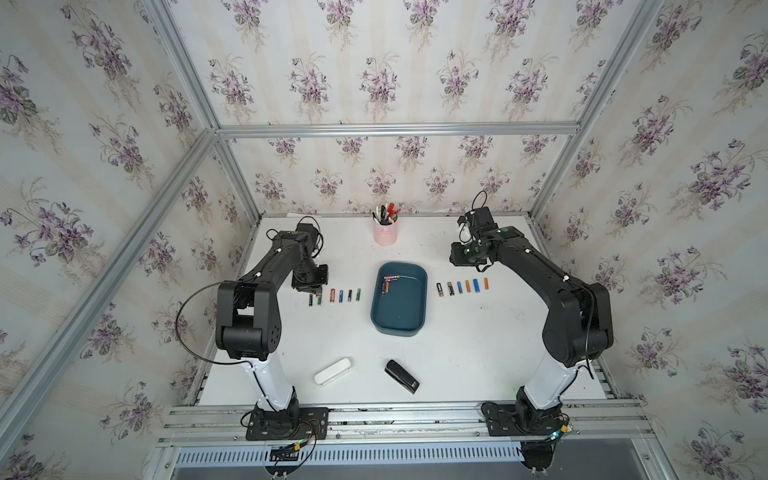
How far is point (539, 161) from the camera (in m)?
1.085
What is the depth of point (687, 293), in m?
0.683
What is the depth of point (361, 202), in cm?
122.9
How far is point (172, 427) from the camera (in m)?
0.757
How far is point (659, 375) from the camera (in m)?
0.737
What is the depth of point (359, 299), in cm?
97.6
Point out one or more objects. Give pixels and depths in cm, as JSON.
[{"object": "aluminium front rail", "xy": [621, 422], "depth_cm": 75.5}, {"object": "pink pen holder cup", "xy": [385, 236], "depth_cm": 109.3}, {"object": "black stapler", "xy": [405, 381], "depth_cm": 78.6}, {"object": "white oblong case", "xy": [323, 376], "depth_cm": 78.9}]
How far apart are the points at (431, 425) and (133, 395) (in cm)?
70.7
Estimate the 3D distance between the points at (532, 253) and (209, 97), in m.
0.998
